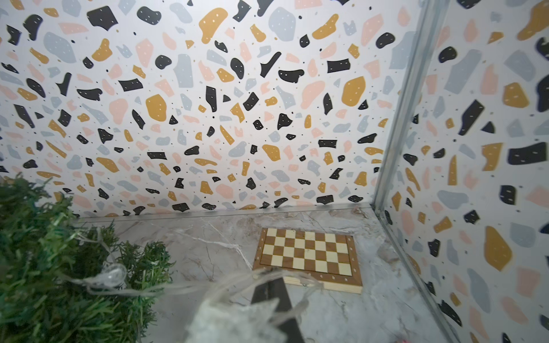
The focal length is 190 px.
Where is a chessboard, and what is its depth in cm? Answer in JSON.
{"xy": [317, 254], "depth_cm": 46.2}
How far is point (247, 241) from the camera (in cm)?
54.5
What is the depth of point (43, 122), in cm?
51.9
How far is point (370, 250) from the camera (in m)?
0.49
